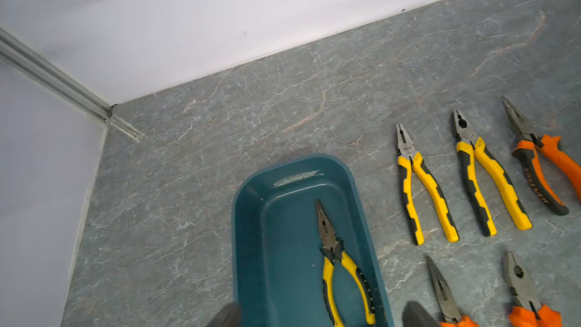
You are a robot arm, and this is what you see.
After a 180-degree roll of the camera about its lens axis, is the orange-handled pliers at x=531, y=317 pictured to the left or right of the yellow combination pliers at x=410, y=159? left
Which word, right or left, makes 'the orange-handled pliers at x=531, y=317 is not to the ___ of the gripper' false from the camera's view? right
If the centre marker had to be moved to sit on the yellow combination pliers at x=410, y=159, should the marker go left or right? right
